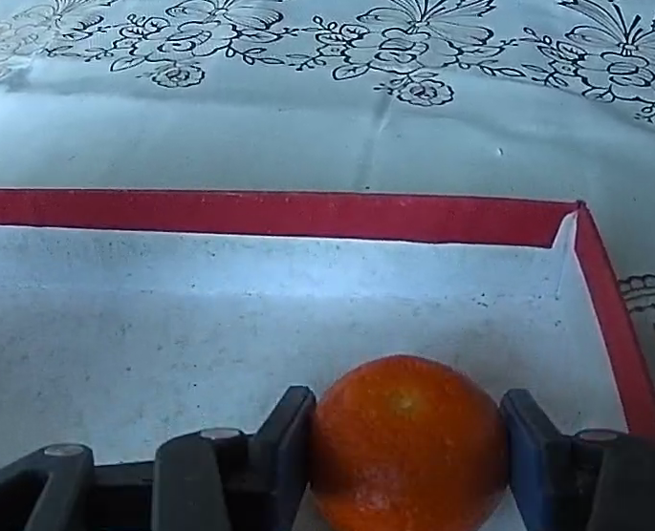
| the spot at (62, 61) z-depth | 365 mm |
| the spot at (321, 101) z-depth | 310 mm |
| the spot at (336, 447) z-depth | 123 mm |
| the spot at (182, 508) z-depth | 78 mm |
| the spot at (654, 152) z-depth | 271 mm |
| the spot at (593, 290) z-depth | 174 mm |
